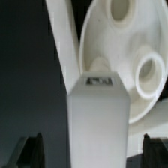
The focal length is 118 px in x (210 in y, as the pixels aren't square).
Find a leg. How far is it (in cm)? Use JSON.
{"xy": [100, 105], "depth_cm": 6.8}
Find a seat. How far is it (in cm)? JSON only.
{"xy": [105, 37], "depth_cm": 15.2}
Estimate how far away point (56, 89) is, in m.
0.183
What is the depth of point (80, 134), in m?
0.074
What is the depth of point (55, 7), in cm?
12.7
